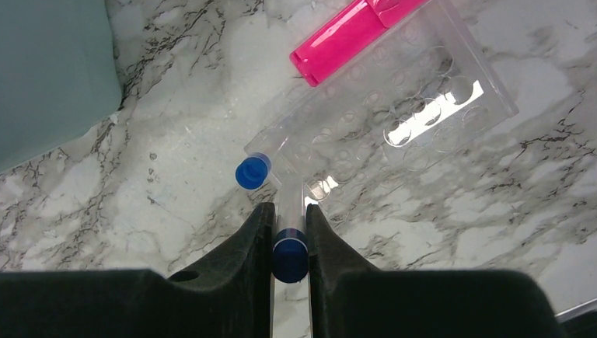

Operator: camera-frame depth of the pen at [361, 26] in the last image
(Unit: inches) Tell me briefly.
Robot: Looks like 7.6 in.
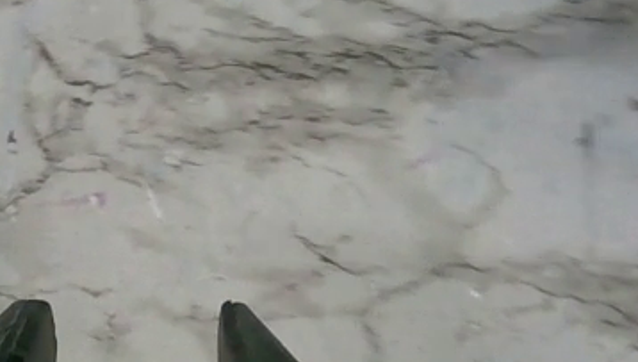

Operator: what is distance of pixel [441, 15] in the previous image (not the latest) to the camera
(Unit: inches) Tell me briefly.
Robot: Estimated at 7.7 in.
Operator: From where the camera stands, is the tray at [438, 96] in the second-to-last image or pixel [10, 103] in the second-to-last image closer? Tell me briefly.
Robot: Closer: pixel [10, 103] in the second-to-last image
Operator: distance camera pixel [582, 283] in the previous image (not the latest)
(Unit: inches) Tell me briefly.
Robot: 9.6 in from the camera.
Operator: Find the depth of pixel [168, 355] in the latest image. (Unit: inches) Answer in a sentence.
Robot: I'd estimate 11.3 in.
